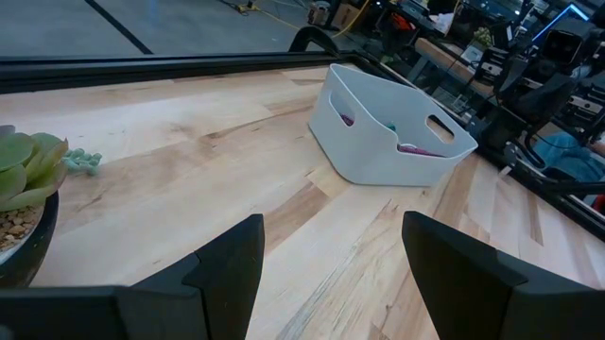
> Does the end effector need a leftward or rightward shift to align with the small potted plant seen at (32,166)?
Left for the small potted plant seen at (32,166).
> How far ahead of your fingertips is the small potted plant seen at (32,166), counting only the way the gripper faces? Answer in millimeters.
29 mm or so.
